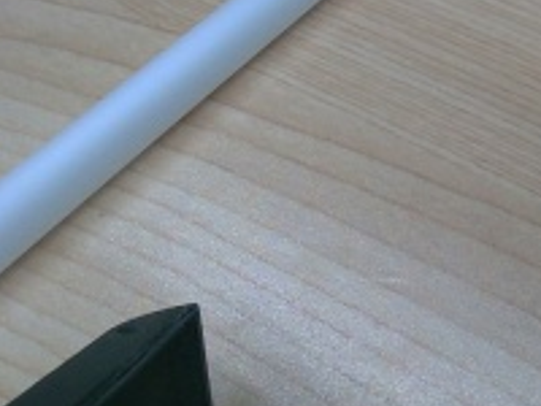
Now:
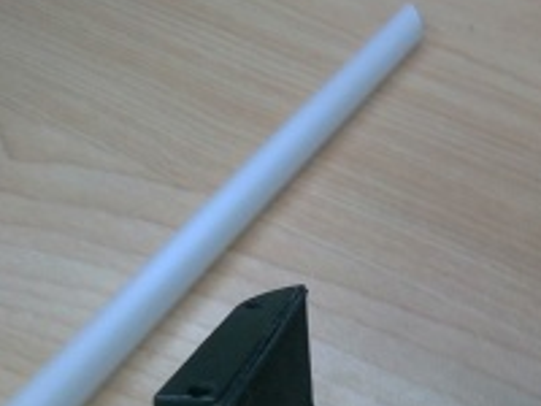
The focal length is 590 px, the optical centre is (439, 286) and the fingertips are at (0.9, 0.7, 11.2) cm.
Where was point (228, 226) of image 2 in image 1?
[196, 79]
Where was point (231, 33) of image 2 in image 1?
out of view
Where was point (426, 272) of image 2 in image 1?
[451, 137]
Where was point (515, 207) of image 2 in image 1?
out of view
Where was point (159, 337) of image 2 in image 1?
[113, 193]
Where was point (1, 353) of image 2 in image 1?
out of view
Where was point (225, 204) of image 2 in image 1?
[188, 56]
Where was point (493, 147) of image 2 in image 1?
out of view
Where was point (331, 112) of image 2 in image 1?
out of view
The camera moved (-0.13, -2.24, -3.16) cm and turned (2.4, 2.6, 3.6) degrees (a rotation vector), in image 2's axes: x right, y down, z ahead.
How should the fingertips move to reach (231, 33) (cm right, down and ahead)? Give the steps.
In image 1: out of view, so can't triangulate
Estimated depth: about 20.4 cm
Right of the camera = (x - centre x) * depth / focal length = (231 - 439) * 20.4 / 590 = -7.2 cm
Down from the camera = (y - centre y) * depth / focal length = (33 - 286) * 20.4 / 590 = -8.7 cm
From the fingertips = (right, down, depth) - fingertips = (-7.2, -8.7, 20.4) - (0.9, 0.7, 11.2) = (-8.1, -9.4, 9.2) cm
Would closing now pinch that exact spot? no
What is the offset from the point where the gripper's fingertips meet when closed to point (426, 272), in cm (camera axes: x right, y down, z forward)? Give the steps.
In image 1: (451, 137)
Lens distortion: small
Corrected for the turn = (451, 137) rotated by (-2.4, -2.6, -3.6) degrees = (416, 163)
Parallax in y = 163 - 272 = -109 px
Pixels from centre = 163 - 286 = -123 px
Depth = (focal length * move down - pixels from centre * move ahead) / parallax = (590 * (-2.24) - (-123) * (-3.16)) / (-109) = (-1321.6 - 388.68) / (-109) = -1710.28 / (-109) = 15.7 cm
Right of the camera = (x - centre x) * depth / focal length = (426 - 439) * 15.7 / 590 = -0.3 cm
Down from the camera = (y - centre y) * depth / focal length = (272 - 286) * 15.7 / 590 = -0.4 cm
From the fingertips = (right, down, depth) - fingertips = (-0.3, -0.4, 15.7) - (0.9, 0.7, 11.2) = (-1.2, -1.1, 4.5) cm
Would closing now pinch that exact spot? no
